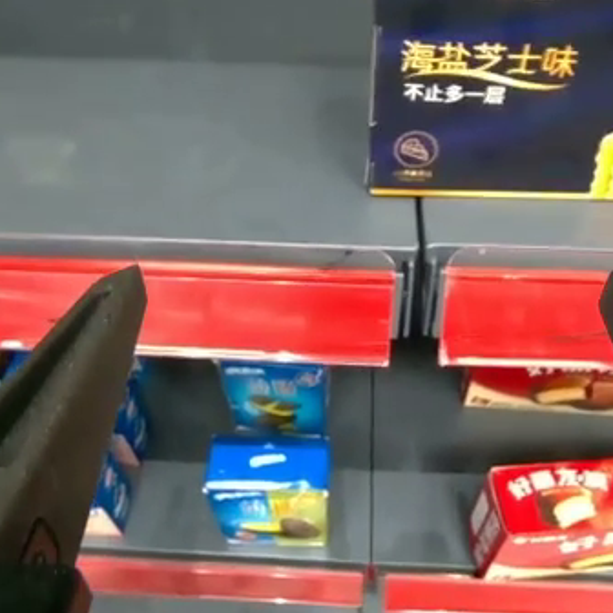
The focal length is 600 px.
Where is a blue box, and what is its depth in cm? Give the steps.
Pixel: (267, 482)
Edge pixels: (205, 489), (327, 492)
Apparent span = sqrt((327 - 205)^2 + (492 - 489)^2) = 122 px
Real span ≈ 9.5 cm
Depth = focal length * real span / apparent span = 600 * 9.5 / 122 = 46.7 cm
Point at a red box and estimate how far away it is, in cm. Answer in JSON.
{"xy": [570, 517], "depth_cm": 46.0}
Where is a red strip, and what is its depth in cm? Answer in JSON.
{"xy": [230, 309], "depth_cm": 23.7}
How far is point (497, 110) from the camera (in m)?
0.219
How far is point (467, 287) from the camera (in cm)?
23.0
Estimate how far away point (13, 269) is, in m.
0.234
